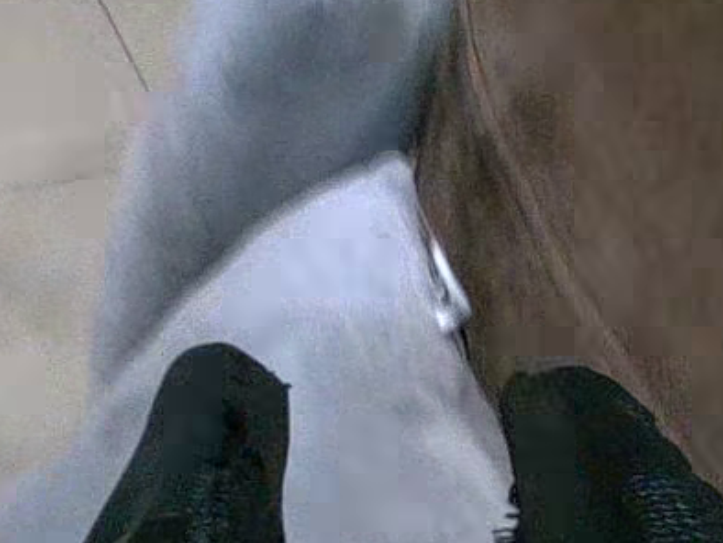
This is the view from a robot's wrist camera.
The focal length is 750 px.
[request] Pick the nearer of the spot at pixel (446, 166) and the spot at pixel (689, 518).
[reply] spot at pixel (689, 518)
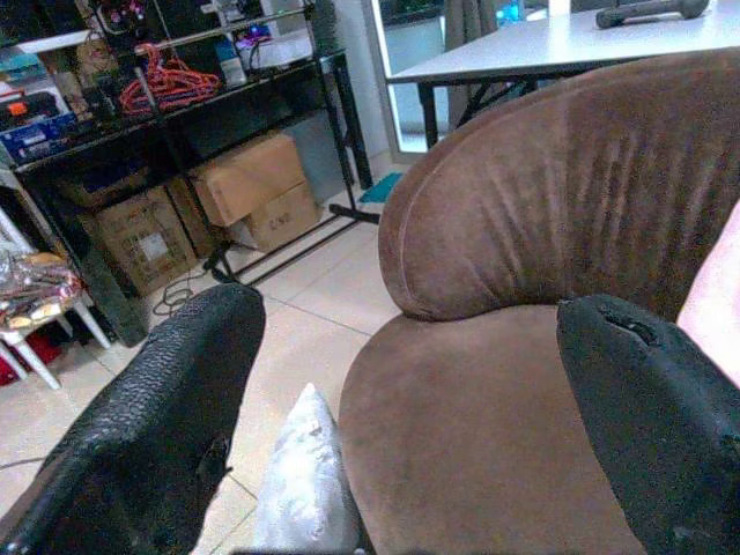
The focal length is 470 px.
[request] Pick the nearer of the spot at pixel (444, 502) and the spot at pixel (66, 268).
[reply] spot at pixel (444, 502)
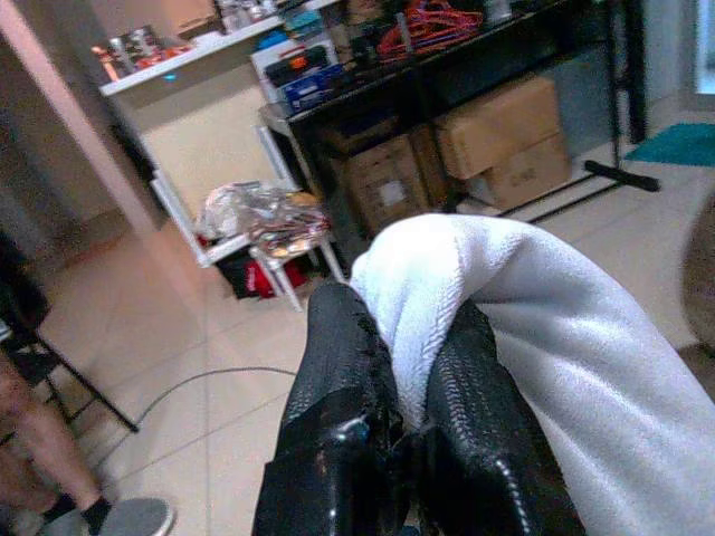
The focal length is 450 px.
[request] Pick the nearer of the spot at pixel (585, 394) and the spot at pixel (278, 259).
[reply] spot at pixel (585, 394)
